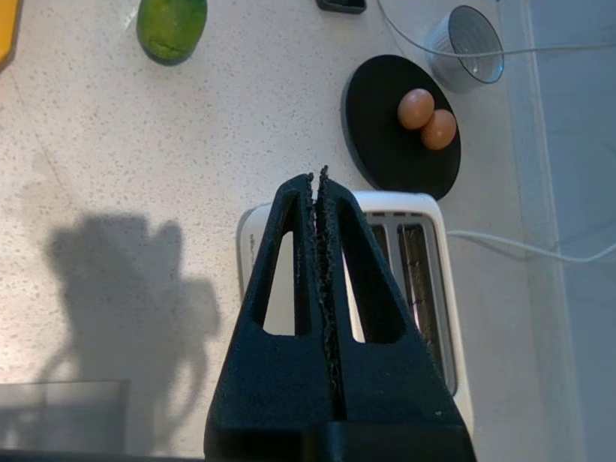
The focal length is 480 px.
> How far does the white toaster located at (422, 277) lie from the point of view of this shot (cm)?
34.2 cm.
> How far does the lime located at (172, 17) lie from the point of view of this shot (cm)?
41.1 cm.
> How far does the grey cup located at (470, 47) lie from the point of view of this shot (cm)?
66.2 cm.
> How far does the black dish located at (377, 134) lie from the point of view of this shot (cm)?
57.1 cm.
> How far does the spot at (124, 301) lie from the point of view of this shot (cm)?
39.4 cm.
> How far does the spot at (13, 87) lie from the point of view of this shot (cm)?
37.9 cm.
